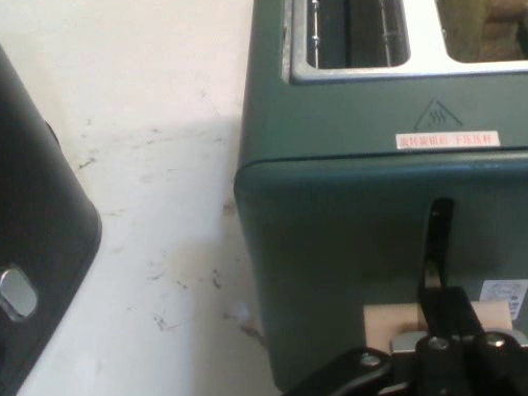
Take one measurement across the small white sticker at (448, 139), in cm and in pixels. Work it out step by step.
Actual span ≈ 3.0 cm
Endpoints: (395, 142), (499, 138)
Apparent span = √((499 - 395)² + (142 - 138)²) = 104 px
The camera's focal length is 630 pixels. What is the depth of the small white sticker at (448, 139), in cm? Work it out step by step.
Distance from the camera = focal length × actual span / apparent span = 630 × 3.0 / 104 = 18.2 cm
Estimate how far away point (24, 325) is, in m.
0.307
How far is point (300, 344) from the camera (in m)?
0.256
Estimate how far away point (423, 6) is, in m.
0.233
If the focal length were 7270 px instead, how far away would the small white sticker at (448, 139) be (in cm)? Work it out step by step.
Distance from the camera = focal length × actual span / apparent span = 7270 × 3.0 / 104 = 209.7 cm
